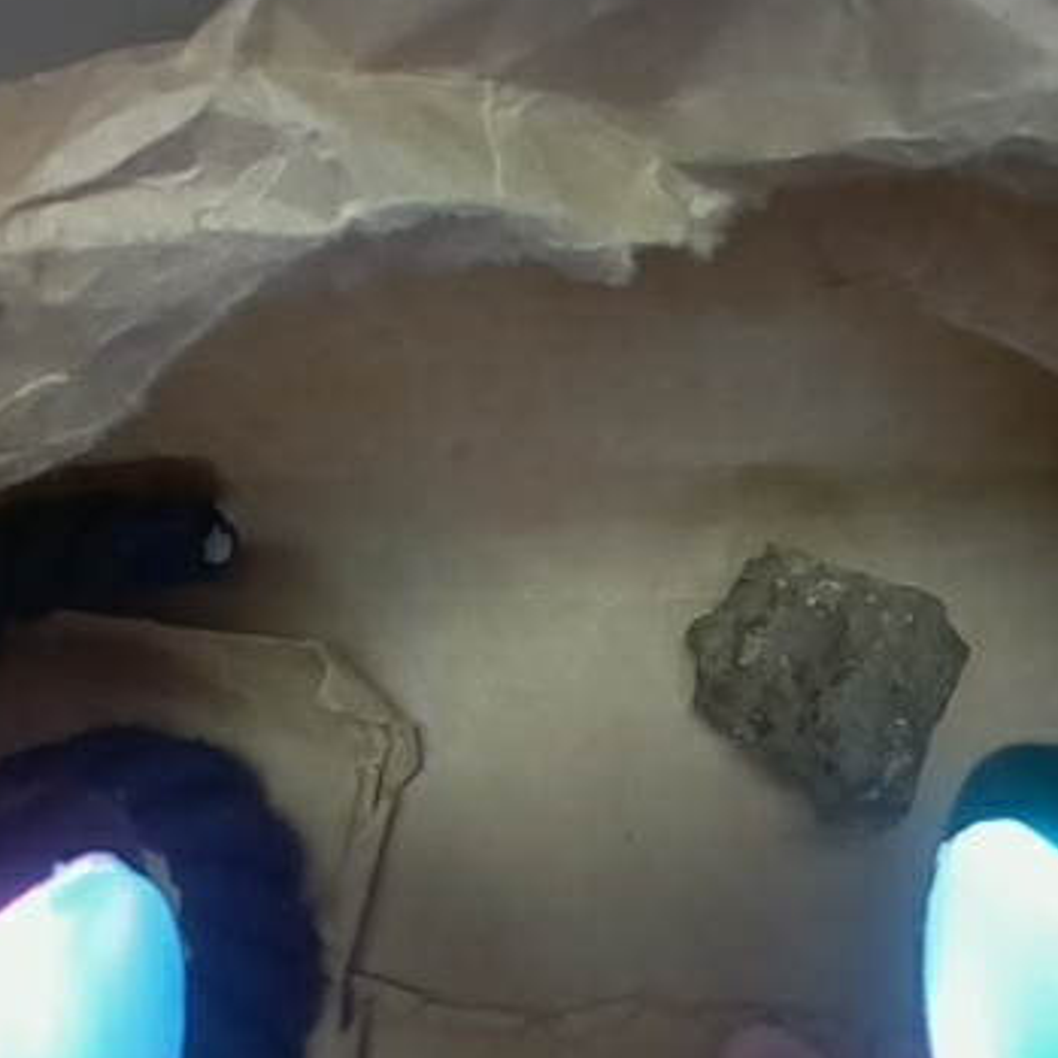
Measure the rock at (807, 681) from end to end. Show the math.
Actual span ≈ 3.4 cm
Edges: (686, 636), (932, 729)
Span in pixels = √((932 − 686)² + (729 − 636)²) = 263 px
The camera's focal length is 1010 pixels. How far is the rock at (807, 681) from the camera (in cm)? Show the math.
Depth = focal length × actual span ÷ span in pixels = 1010 × 3.4 ÷ 263 = 13.1 cm
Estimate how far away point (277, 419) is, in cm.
14.5
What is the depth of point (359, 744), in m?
0.151
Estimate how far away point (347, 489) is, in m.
0.151
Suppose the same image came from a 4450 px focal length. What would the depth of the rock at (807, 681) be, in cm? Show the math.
Depth = focal length × actual span ÷ span in pixels = 4450 × 3.4 ÷ 263 = 57.5 cm
